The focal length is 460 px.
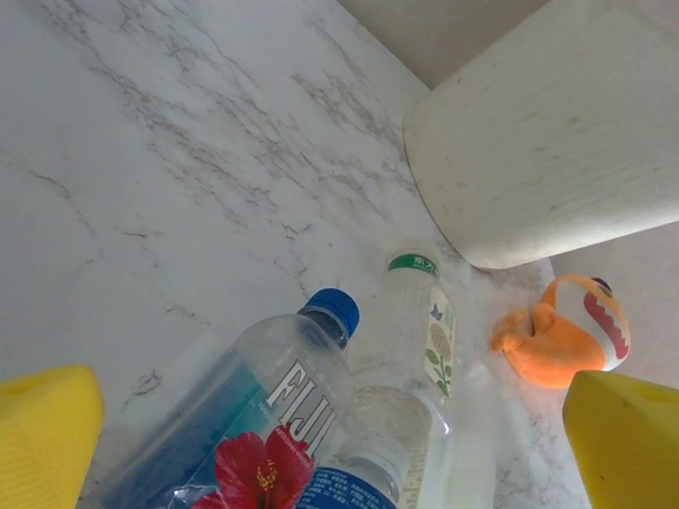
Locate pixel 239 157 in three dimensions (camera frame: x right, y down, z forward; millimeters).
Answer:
(-64, -62, 294)

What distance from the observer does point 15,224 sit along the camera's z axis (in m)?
0.182

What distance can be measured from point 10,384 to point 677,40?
1.379 ft

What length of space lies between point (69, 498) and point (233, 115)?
0.259 m

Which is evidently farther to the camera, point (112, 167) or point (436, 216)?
point (436, 216)

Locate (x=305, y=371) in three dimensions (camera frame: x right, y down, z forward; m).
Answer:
(-0.015, 0.049, 0.196)

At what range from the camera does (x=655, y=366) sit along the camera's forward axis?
658 mm

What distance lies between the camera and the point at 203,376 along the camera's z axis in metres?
0.220

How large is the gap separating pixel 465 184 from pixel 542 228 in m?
0.081

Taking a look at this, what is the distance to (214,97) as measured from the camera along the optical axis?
0.971ft

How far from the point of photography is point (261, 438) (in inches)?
6.74

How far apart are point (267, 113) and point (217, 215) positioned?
0.106m

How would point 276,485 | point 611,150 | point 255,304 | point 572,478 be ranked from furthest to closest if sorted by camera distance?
1. point 572,478
2. point 611,150
3. point 255,304
4. point 276,485

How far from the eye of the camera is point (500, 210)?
43.7 centimetres

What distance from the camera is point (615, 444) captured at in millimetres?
82

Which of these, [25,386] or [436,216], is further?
[436,216]

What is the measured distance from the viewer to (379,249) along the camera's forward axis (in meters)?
0.378

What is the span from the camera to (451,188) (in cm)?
45.2

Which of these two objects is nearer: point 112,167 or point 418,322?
point 112,167

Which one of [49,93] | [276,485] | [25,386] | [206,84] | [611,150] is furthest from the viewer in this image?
[611,150]

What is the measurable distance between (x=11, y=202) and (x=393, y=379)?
7.57 inches

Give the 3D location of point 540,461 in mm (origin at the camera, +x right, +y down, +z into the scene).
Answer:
(198, 204, 461)

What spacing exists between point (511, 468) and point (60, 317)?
38.7 centimetres
